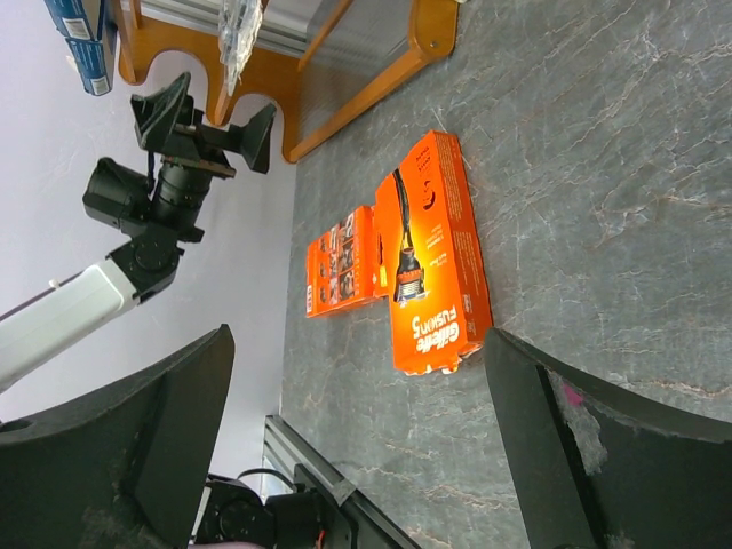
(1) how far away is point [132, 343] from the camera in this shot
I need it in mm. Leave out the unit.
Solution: 739
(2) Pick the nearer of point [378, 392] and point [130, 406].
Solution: point [130, 406]
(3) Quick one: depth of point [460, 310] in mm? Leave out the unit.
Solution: 306
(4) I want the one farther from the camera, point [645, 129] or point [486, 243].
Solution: point [486, 243]
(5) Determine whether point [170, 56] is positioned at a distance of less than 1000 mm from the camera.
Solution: yes
